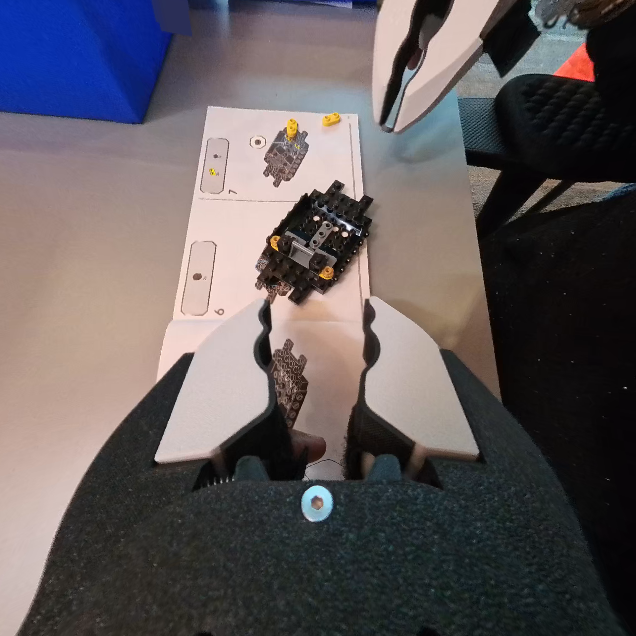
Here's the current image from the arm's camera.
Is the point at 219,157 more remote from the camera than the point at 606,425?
Yes
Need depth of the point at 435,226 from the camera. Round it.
~20 centimetres
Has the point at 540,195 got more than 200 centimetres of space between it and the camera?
No
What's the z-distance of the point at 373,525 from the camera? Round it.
~5 centimetres
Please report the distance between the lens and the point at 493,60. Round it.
~17 centimetres
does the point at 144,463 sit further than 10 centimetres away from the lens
No
